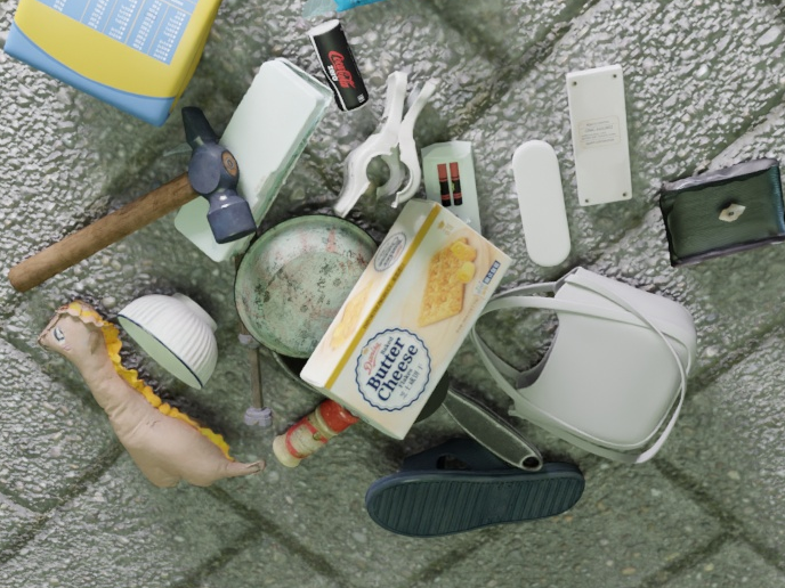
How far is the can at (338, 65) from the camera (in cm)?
97.2
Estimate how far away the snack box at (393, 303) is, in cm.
99.9
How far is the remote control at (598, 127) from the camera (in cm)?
99.7
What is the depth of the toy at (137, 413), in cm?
116.2
